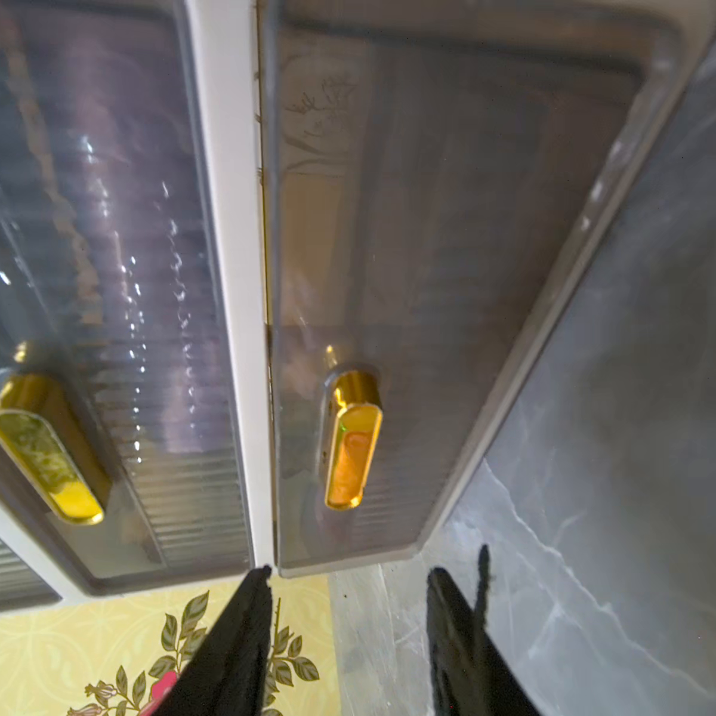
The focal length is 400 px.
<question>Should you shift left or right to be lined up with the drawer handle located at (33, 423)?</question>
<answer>left</answer>
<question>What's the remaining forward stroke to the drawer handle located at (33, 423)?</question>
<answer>0.013 m</answer>
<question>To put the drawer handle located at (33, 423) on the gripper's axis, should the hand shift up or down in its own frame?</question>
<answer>up</answer>
